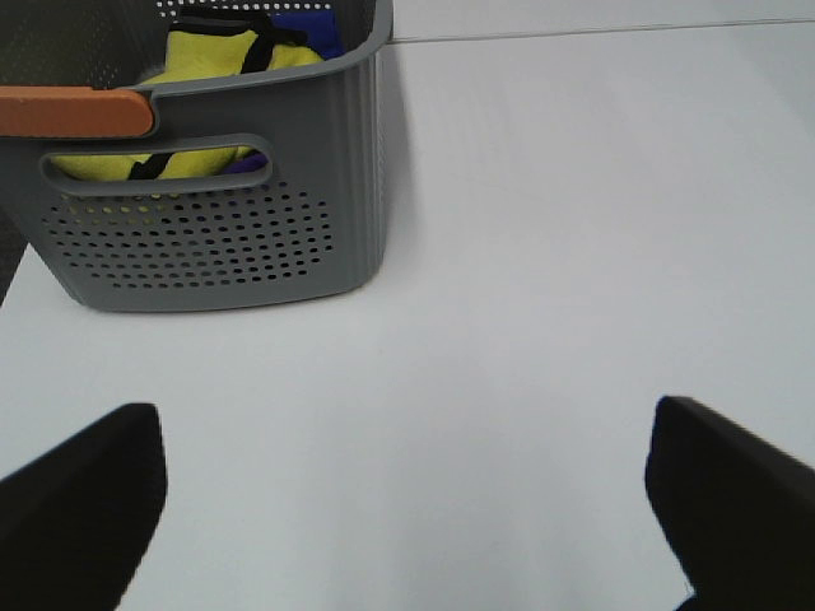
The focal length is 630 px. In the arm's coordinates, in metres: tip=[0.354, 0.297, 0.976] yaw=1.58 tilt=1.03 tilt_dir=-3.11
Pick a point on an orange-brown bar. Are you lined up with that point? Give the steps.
Orange-brown bar: pixel (75, 112)
Spot straight below the gripper: below the image
Offset right in the image ≈ -0.149 m
Offset up in the image ≈ 0.187 m
Image right, in the arm's axes = (cos(yaw), sin(yaw)) = (cos(1.58), sin(1.58)) = (-0.009, 1.000)
Image up, in the arm's axes = (-sin(yaw), cos(yaw)) = (-1.000, -0.009)
Move = offset right × image right + offset up × image up = -0.149 × (-0.009, 1.000) + 0.187 × (-1.000, -0.009) = (-0.186, -0.151) m
Target = tip + move = (0.354, 0.297) + (-0.186, -0.151) = (0.168, 0.146) m
Distance to move = √((-0.186)² + (-0.151)²) = 0.240 m
Lined up (within 0.02 m)? 0.240 ≥ 0.02, so no
